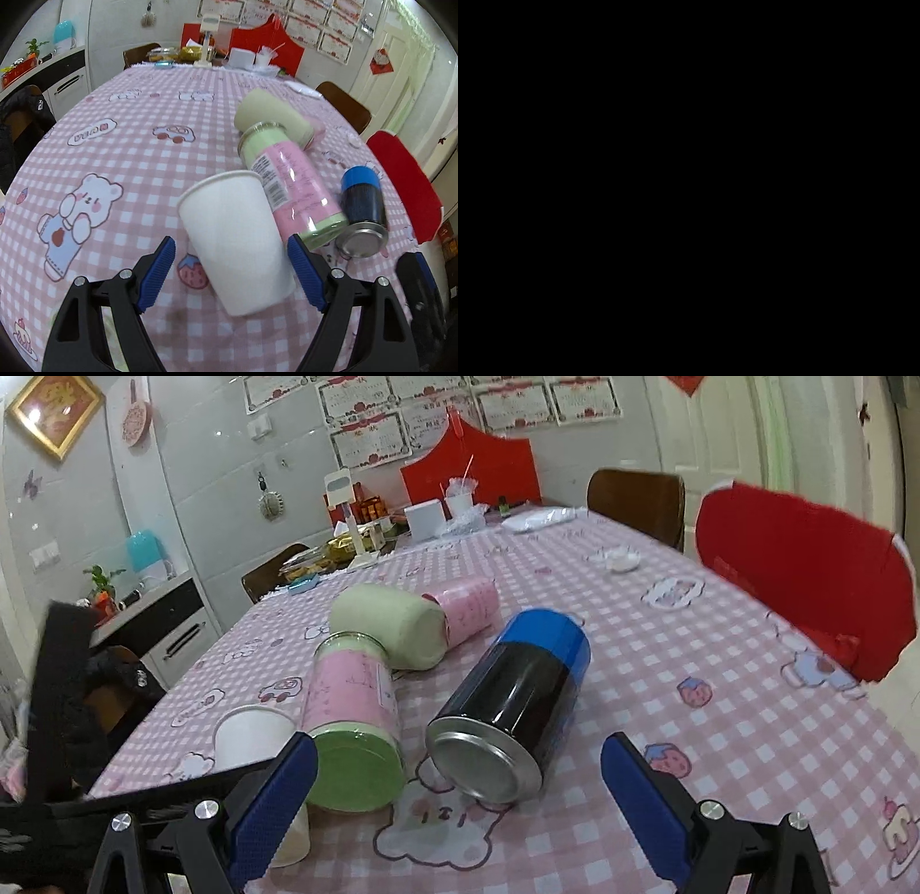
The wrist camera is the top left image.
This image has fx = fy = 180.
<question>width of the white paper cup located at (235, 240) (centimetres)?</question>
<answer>around 5.6 centimetres</answer>
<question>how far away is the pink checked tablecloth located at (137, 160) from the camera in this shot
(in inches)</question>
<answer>around 7.7 inches</answer>
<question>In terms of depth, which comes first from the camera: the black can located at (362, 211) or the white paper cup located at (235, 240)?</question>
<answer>the white paper cup</answer>
